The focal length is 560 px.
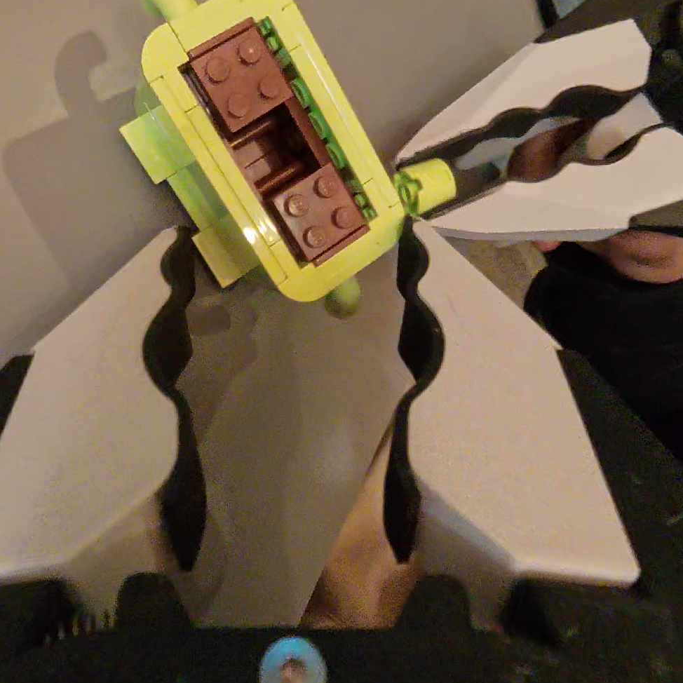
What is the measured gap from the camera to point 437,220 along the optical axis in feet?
0.56

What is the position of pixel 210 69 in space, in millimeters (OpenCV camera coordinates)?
(-27, -56, 108)

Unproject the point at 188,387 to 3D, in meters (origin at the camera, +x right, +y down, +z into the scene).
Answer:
(-0.042, 0.010, 0.151)

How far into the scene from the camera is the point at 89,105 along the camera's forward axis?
12.9 centimetres

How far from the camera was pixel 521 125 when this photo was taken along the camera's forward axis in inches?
7.29

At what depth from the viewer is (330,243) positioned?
0.408 ft

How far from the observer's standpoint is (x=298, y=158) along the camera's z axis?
0.424ft

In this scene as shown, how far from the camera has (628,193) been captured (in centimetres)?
18.1

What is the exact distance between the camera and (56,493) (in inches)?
2.76

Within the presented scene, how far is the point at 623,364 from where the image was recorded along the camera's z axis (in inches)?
12.74

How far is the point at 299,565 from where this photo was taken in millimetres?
180
